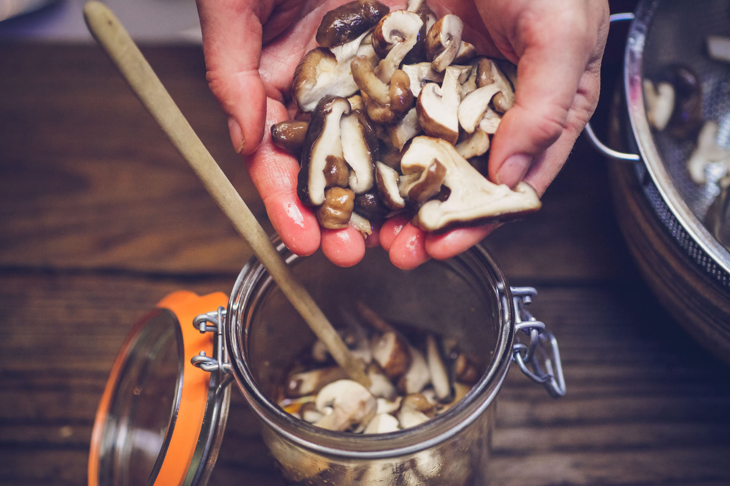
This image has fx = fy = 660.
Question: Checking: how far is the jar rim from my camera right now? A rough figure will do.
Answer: About 215 millimetres

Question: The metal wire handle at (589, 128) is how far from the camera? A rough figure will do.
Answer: About 292 millimetres

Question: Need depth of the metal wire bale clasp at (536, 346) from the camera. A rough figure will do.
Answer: About 244 millimetres

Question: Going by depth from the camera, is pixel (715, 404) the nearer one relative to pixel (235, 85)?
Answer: Nope

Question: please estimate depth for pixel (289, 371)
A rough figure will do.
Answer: About 299 millimetres

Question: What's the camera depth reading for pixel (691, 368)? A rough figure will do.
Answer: About 325 millimetres

